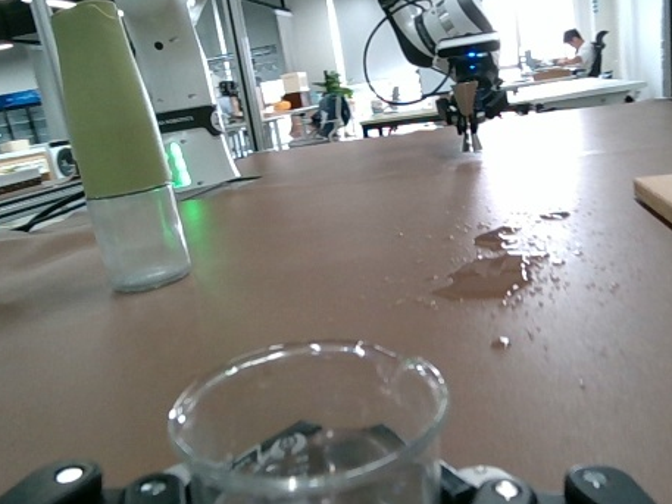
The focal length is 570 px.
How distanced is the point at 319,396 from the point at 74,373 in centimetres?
25.7

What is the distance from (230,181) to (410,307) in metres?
0.79

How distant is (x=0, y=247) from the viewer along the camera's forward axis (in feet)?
2.62

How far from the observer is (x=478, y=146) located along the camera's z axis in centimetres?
99.4

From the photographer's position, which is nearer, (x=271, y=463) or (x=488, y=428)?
(x=271, y=463)

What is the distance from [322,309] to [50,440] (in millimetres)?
171

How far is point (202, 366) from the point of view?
0.33 m

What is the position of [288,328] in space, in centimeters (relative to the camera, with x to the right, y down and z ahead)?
(-2.9, 4.8, 36.6)

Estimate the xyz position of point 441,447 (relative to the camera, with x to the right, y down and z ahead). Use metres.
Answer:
(0.041, 0.076, 0.221)

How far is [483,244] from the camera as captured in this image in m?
0.46

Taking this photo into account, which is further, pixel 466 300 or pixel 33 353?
pixel 33 353

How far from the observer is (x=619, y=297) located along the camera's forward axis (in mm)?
319

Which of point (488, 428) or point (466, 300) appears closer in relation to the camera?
point (488, 428)

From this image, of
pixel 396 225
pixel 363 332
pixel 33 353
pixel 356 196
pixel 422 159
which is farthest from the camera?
pixel 422 159

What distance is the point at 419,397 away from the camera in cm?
14.3

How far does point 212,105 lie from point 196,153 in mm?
96

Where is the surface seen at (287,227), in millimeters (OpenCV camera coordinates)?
(-54, -29, 652)

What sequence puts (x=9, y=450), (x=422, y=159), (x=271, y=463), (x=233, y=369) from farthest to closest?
(x=422, y=159) → (x=9, y=450) → (x=233, y=369) → (x=271, y=463)

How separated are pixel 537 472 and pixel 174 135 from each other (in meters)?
0.93

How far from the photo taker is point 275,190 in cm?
94.5

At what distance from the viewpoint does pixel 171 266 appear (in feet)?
1.68

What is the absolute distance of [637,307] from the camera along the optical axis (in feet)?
0.99

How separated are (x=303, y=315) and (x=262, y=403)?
23.4 cm
